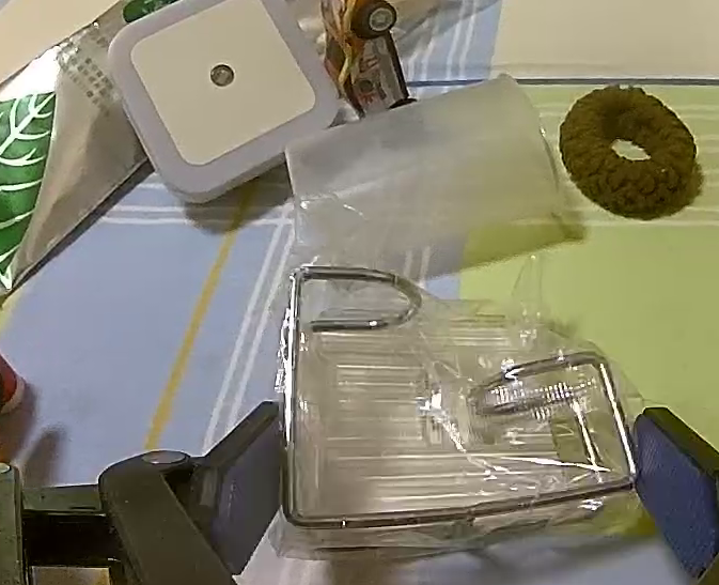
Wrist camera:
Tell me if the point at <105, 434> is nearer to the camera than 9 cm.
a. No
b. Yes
a.
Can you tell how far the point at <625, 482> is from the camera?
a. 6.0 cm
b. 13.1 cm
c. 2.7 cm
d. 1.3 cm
b.
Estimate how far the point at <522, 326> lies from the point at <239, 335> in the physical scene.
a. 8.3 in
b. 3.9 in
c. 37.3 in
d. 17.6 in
b.
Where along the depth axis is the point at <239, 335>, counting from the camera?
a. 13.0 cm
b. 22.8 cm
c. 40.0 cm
b.
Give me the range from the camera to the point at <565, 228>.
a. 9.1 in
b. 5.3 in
a.
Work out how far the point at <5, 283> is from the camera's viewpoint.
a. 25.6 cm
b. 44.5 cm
a.
